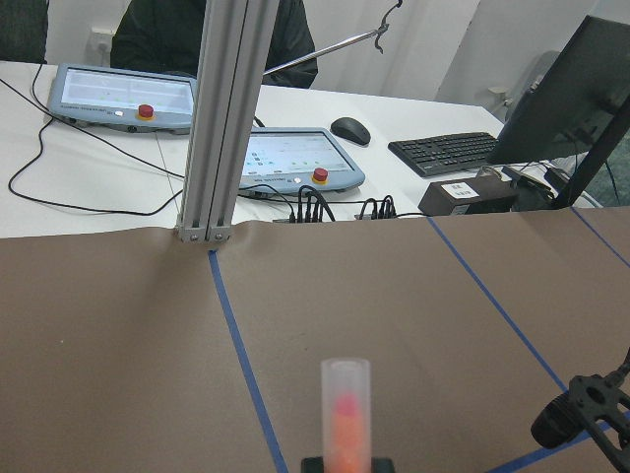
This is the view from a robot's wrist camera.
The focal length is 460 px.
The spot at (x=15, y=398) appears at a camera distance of 399 millimeters.
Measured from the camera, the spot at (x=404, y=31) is 2423 millimeters away.
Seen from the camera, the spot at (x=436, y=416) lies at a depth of 507 millimeters.
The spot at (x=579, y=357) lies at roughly 646 millimeters from the camera.
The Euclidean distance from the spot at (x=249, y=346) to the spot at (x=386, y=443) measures 175 millimeters.
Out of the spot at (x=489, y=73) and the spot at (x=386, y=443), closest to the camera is the spot at (x=386, y=443).
